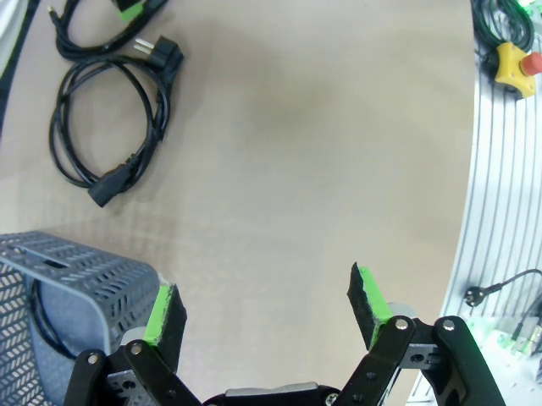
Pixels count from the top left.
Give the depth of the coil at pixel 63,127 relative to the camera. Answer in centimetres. 28.6 centimetres.
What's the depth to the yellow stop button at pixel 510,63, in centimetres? 36.0 centimetres.
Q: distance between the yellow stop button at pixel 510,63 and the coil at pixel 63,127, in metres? 0.657 metres.
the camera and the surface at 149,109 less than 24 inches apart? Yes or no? Yes.
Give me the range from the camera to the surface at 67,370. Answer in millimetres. 315 millimetres.
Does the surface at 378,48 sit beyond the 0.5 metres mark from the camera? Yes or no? No.
